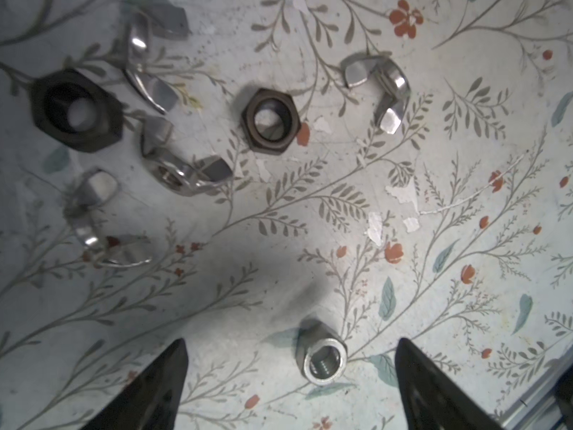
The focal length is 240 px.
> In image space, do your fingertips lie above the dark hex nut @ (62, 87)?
no
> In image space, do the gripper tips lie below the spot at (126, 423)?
no
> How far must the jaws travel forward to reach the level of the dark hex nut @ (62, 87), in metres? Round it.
0.03m
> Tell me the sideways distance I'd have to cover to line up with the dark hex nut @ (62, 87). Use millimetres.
left by 79mm
